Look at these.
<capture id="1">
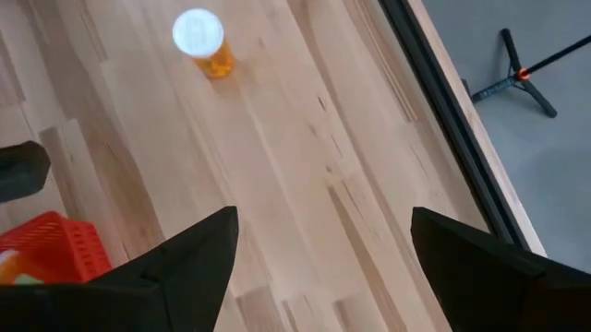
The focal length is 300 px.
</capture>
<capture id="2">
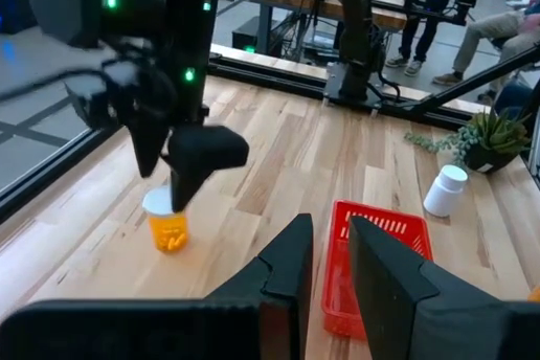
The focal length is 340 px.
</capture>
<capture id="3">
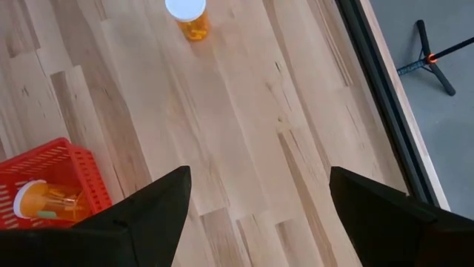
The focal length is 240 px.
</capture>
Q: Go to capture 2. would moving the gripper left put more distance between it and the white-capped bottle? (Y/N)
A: Y
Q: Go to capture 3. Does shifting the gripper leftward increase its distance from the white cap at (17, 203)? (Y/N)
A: N
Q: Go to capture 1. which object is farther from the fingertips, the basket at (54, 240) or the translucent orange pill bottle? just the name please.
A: basket
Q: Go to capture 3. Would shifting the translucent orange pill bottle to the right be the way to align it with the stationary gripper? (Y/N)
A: Y
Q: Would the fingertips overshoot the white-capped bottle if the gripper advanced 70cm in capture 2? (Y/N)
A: Y
